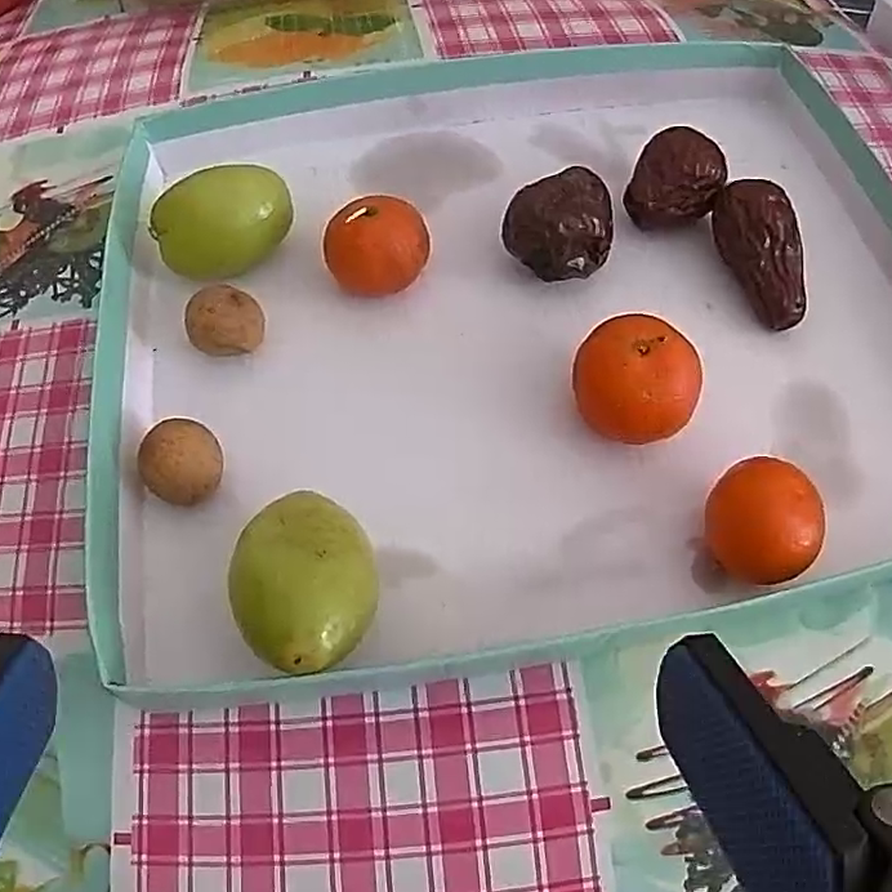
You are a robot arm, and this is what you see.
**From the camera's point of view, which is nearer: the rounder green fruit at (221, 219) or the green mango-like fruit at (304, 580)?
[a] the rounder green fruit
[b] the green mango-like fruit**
b

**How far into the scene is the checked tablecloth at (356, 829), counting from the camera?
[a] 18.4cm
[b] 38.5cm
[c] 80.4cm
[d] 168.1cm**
a

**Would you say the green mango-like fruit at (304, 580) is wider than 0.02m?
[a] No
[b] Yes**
b

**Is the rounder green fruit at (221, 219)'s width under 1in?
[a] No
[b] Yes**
a

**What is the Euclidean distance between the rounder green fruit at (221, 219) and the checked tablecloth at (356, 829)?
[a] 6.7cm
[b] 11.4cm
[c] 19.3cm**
c

